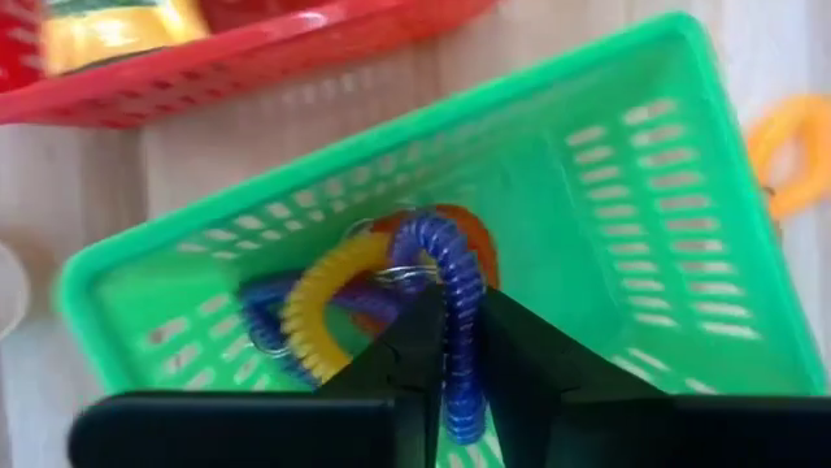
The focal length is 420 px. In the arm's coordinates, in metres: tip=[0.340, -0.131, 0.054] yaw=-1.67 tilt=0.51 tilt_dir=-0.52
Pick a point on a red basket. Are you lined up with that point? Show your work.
Red basket: at (120, 95)
Where the gripper would land: (457, 310)
Error right in the image ≈ -0.076 m
Error up in the image ≈ 0.045 m
Image right, in the arm's axes = (cos(yaw), sin(yaw)) = (cos(-1.67), sin(-1.67)) = (-0.099, -0.995)
Image up, in the arm's axes = (-sin(yaw), cos(yaw)) = (0.995, -0.099)
Move = error right × image right + error up × image up = -0.076 × (-0.099, -0.995) + 0.045 × (0.995, -0.099) = (0.052, 0.071) m
Goal = tip + move = (0.340, -0.131) + (0.052, 0.071) = (0.392, -0.060) m
Length of the move = √(0.052² + 0.071²) = 0.088 m
Lined up (within 0.02 m)? 0.088 ≥ 0.02, so no
